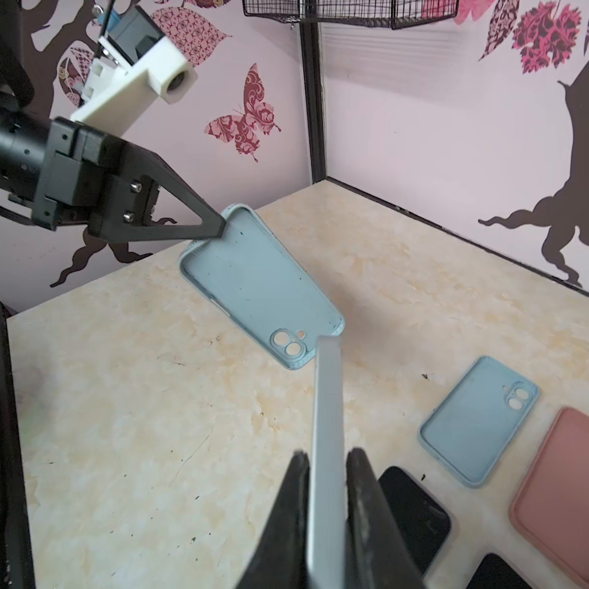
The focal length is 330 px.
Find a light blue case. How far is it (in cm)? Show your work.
Position in the image: (241, 268)
Edge pixels: (233, 321), (294, 259)
Size in the image = √((294 − 233)² + (321 − 259)²) = 87 px
Physical size ≈ 7.0 cm
Depth = focal length × physical size ÷ size in the image = 330 × 7.0 ÷ 87 = 26.6 cm
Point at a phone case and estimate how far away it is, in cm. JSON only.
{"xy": [569, 510], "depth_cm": 30.2}
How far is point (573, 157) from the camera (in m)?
0.494
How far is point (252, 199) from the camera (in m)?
0.847
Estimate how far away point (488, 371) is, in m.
0.416
